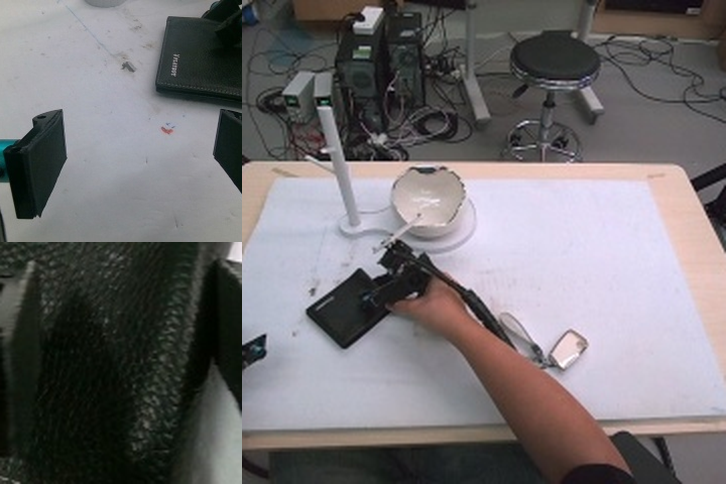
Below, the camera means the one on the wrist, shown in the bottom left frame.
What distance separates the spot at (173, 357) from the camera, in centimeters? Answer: 9.4 centimeters or so.
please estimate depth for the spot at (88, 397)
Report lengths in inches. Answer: 3.8 inches.
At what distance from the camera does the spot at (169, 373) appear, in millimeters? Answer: 93 millimeters or so.
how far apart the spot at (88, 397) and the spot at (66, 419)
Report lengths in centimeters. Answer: They're about 0.7 centimeters apart.
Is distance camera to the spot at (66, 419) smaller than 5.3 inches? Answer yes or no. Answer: Yes
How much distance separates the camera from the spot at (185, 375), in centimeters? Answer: It's 9.3 centimeters away.
